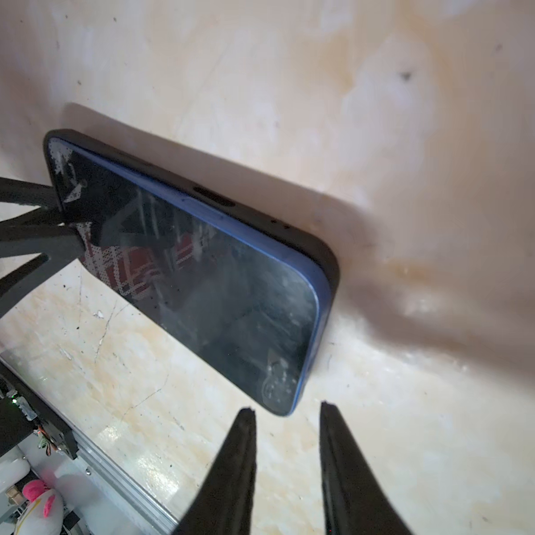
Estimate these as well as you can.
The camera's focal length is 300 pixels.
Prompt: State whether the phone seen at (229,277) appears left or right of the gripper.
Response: left

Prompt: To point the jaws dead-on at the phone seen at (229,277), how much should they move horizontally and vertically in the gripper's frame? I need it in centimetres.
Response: left 1.9 centimetres; up 3.4 centimetres

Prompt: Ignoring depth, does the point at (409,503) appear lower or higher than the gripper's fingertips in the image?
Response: lower

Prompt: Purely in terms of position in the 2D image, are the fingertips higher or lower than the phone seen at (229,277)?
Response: lower

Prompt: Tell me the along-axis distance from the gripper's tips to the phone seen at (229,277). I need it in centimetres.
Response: 3.2 centimetres

